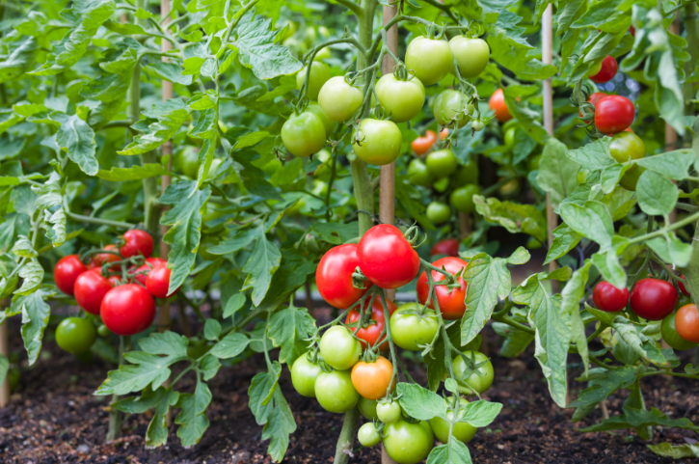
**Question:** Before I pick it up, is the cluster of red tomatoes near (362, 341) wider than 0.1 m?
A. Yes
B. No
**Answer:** A

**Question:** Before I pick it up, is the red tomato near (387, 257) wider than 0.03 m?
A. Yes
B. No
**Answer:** A

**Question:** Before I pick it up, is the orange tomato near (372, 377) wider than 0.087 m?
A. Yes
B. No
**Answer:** B

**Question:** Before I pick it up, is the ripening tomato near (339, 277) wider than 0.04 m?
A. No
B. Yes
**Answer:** B

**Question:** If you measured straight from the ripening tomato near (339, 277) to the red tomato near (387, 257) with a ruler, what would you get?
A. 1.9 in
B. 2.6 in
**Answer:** B

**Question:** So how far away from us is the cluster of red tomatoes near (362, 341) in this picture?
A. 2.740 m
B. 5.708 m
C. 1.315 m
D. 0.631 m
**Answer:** D

